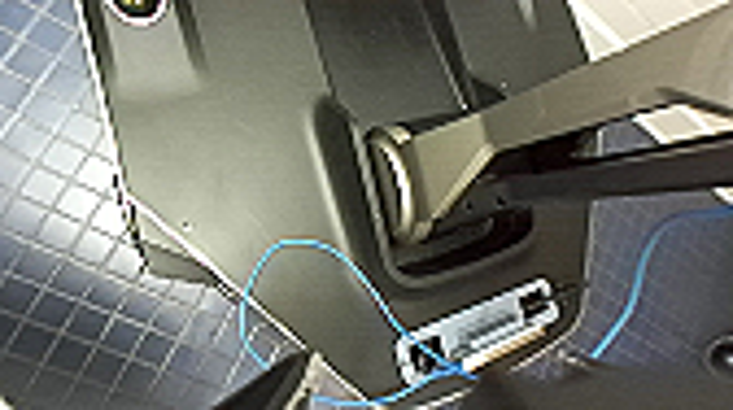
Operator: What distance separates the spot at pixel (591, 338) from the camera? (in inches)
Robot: 37.9 in.
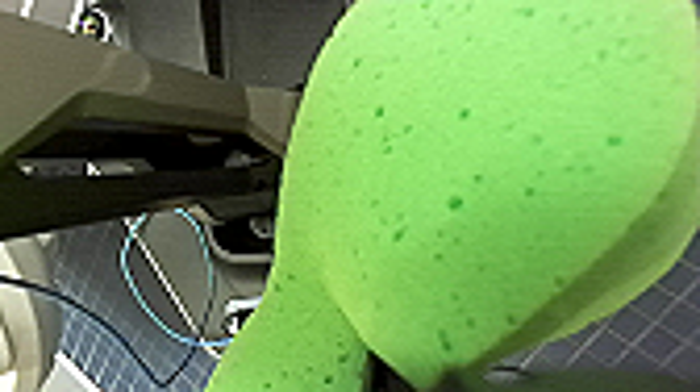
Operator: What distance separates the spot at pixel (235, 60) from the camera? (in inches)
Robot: 19.0 in.
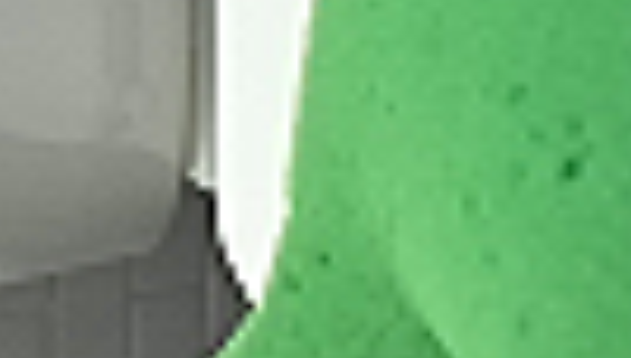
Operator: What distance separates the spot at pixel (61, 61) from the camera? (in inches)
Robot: 23.6 in.
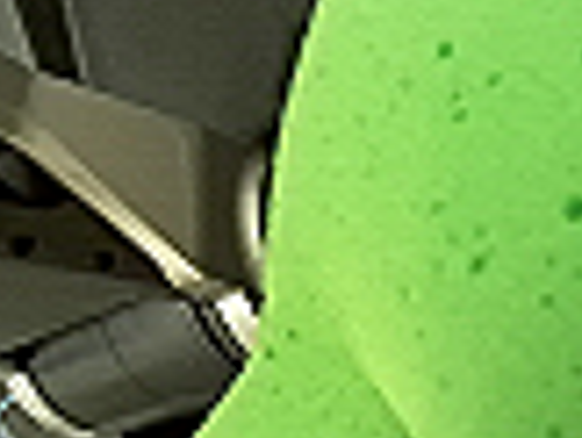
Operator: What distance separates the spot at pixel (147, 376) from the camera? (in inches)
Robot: 12.3 in.
